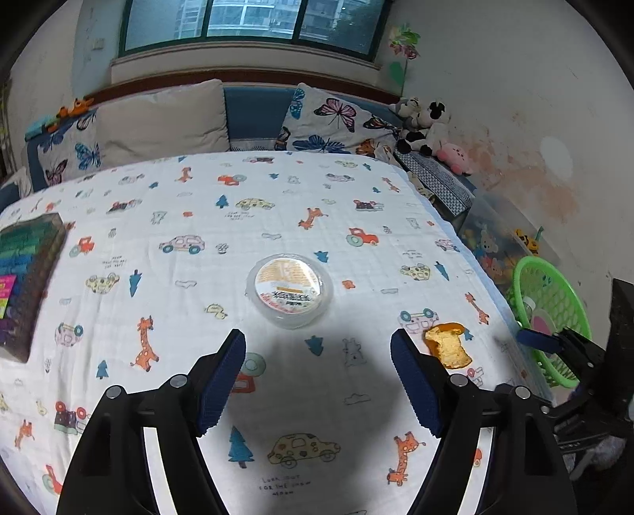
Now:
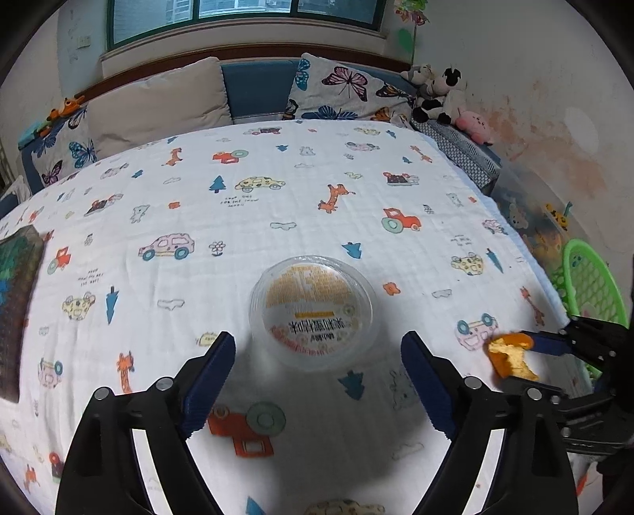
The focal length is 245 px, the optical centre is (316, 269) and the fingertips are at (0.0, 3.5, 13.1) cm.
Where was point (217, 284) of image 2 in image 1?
[222, 273]
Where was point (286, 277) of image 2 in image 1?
[272, 266]
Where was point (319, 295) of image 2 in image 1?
[294, 279]
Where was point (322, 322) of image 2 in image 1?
[294, 295]
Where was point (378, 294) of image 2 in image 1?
[338, 287]
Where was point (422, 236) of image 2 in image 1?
[378, 250]
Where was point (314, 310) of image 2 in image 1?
[289, 287]
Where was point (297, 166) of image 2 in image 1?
[285, 192]
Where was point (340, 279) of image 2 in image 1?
[309, 270]
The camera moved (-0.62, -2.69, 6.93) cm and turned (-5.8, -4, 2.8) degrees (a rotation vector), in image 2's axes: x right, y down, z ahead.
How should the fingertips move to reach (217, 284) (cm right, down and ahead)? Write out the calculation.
In image 1: (222, 273)
Lens distortion: small
Without the rotation = (222, 273) rotated by (5.8, 4, -2.8) degrees = (241, 252)
Parallax in y = 252 - 284 = -32 px
Pixels from centre = 252 - 269 = -17 px
Depth = (focal length * move down - pixels from centre * move ahead) / parallax = (245 * (-2.69) - (-17) * 6.93) / (-32) = (-659.05 - (-117.81)) / (-32) = -541.24 / (-32) = 16.9 cm
Right of the camera: about -7.2 cm
Down from the camera: about 1.1 cm
From the fingertips = (right, down, depth) - fingertips = (-7.2, 1.1, 16.9) - (0.0, 3.5, 13.1) = (-7.2, -2.4, 3.8) cm
Between the fingers? no
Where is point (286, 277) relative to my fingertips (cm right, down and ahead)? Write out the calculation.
In image 1: (272, 266)
Lens distortion: small
Without the rotation = (272, 266) rotated by (5.8, 4, -2.8) degrees = (289, 243)
Parallax in y = 243 - 277 = -34 px
Pixels from centre = 243 - 269 = -26 px
Depth = (focal length * move down - pixels from centre * move ahead) / parallax = (245 * (-2.69) - (-26) * 6.93) / (-34) = (-659.05 - (-180.18)) / (-34) = -478.87 / (-34) = 14.1 cm
Right of the camera = (x - centre x) * depth / focal length = (286 - 316) * 14.1 / 245 = -1.7 cm
Down from the camera = (y - centre y) * depth / focal length = (277 - 269) * 14.1 / 245 = 0.5 cm
From the fingertips = (right, down, depth) - fingertips = (-1.7, 0.5, 14.1) - (0.0, 3.5, 13.1) = (-1.7, -3.0, 1.0) cm
Between the fingers? no
